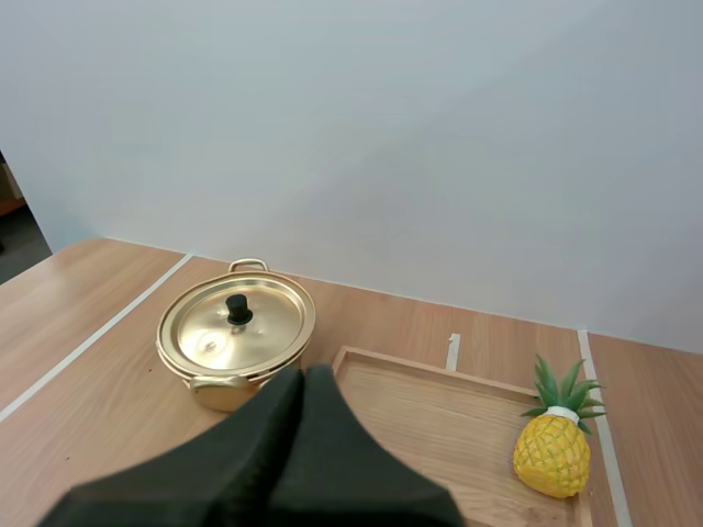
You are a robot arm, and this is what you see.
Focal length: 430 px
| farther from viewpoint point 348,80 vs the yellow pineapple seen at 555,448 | Point 348,80. |
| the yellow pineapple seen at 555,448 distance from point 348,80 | 42.9 centimetres. |
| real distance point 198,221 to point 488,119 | 45.8 centimetres. |
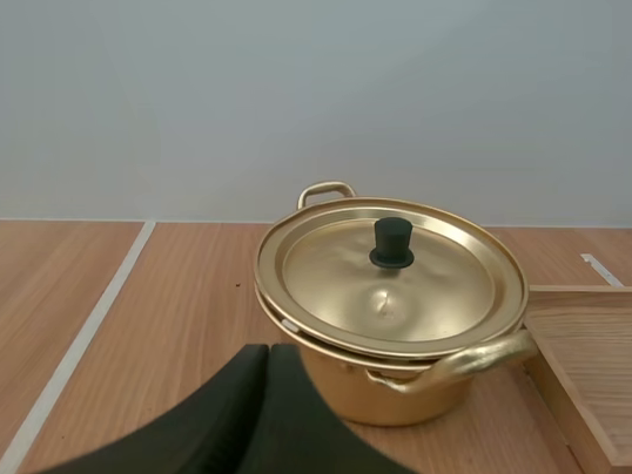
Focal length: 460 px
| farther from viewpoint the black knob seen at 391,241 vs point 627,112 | Point 627,112. |
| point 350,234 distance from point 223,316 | 12.3 centimetres. |
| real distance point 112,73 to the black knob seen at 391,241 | 31.4 centimetres. |
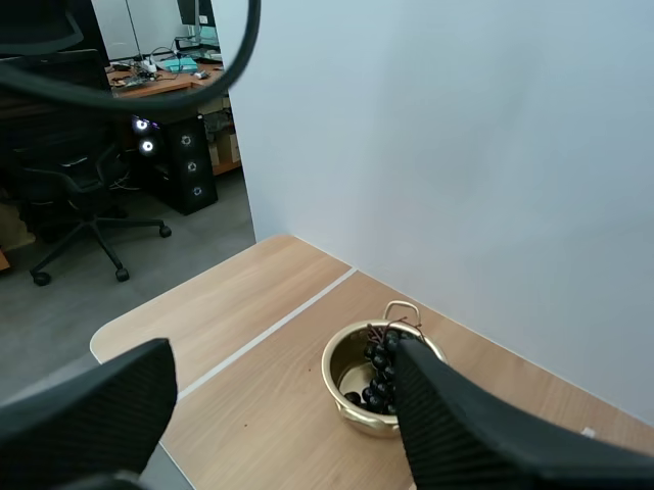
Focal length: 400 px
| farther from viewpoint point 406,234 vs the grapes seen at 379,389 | Point 406,234. |
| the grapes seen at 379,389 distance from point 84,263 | 210.5 centimetres. |
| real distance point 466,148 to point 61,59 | 188.9 centimetres. |
